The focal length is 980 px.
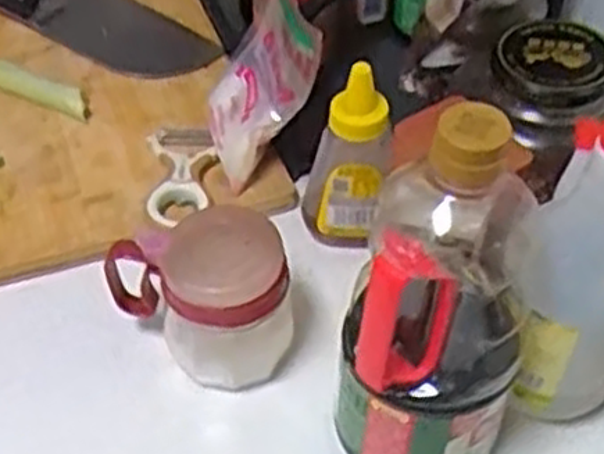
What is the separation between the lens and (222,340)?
0.65 meters

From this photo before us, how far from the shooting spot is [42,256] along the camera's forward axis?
72.3cm

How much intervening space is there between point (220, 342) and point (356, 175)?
0.15m

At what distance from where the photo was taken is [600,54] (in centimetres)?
69.6

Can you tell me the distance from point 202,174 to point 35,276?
0.15 m

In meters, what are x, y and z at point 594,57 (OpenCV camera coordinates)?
(0.200, -0.116, 0.692)

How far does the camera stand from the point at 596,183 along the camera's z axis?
53.7cm

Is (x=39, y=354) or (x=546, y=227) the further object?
(x=39, y=354)

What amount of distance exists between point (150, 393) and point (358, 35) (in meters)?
0.40

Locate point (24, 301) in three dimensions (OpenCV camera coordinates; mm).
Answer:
(-206, 55, 716)

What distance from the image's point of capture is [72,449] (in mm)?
646

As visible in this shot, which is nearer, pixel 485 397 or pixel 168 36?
pixel 485 397

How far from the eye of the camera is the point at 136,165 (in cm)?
76.9

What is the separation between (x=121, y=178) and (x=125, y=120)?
0.08 meters

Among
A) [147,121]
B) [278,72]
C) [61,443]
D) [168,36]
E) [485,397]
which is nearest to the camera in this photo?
[485,397]

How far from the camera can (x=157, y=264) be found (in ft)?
2.02

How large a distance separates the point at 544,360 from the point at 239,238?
0.649 feet

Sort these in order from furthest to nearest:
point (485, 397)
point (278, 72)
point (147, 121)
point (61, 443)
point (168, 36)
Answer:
point (168, 36) > point (147, 121) > point (278, 72) > point (61, 443) > point (485, 397)

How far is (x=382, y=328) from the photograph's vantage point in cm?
51.3

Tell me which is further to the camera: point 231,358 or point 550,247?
point 231,358

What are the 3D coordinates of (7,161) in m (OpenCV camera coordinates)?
(-0.241, -0.054, 0.796)

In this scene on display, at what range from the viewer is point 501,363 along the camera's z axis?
0.53 metres

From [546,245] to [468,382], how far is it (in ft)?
0.30
